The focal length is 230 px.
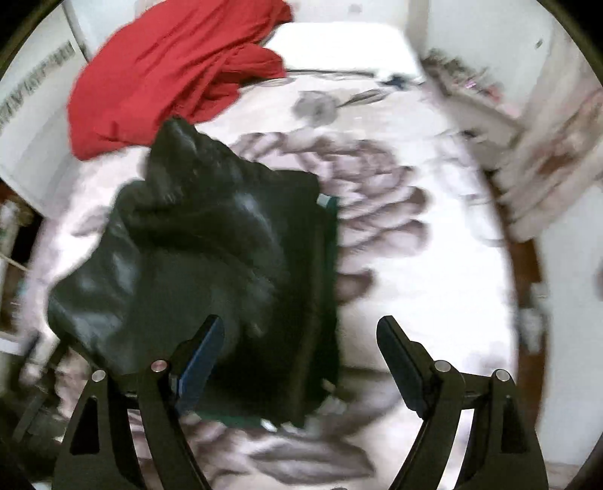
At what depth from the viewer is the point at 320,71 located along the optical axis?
719mm

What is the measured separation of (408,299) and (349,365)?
0.15 metres

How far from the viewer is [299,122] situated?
563mm

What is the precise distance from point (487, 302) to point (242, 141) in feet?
2.23

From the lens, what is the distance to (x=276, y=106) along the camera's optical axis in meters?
0.60

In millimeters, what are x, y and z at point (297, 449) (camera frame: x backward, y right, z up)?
(-276, -6, -301)

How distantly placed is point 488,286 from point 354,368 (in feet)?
1.06

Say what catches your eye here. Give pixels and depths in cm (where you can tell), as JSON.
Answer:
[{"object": "jacket", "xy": [196, 249]}, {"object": "bedspread", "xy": [413, 264], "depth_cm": 38.7}]

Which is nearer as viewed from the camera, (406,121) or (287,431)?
(287,431)

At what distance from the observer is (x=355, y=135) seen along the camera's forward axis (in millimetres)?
533

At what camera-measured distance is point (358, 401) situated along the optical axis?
0.30m

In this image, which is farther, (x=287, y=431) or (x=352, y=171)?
(x=352, y=171)

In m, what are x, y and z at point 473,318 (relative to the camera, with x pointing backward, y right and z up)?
(-0.341, 0.322, -0.114)

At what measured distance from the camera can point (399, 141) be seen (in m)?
0.53

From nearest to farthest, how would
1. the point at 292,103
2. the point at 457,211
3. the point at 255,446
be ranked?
1. the point at 255,446
2. the point at 457,211
3. the point at 292,103

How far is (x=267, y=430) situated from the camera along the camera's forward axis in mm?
289

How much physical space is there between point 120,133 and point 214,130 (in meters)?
0.34

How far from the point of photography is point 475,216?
0.43m
